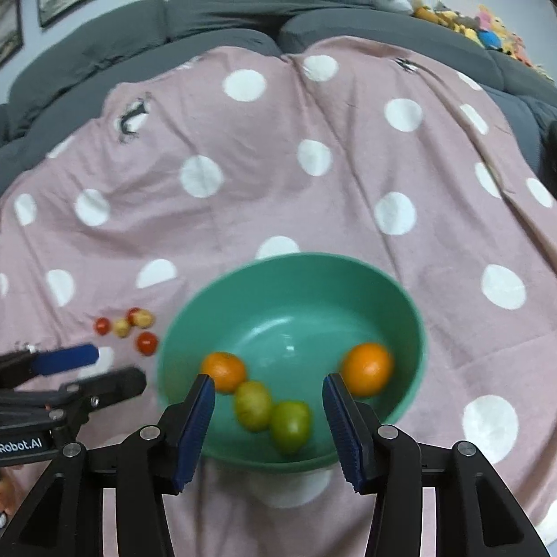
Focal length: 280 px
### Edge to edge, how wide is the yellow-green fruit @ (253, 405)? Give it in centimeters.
3.2 cm

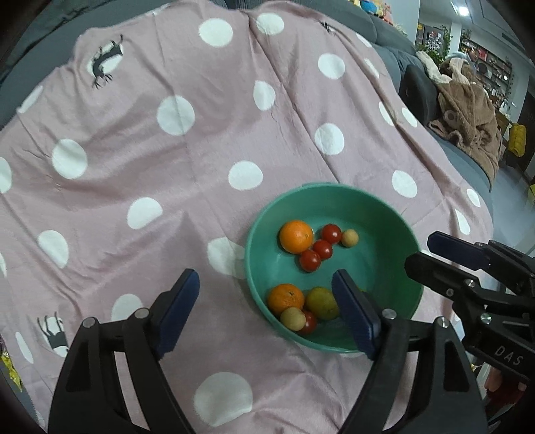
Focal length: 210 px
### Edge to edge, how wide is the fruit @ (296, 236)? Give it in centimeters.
4.6 cm

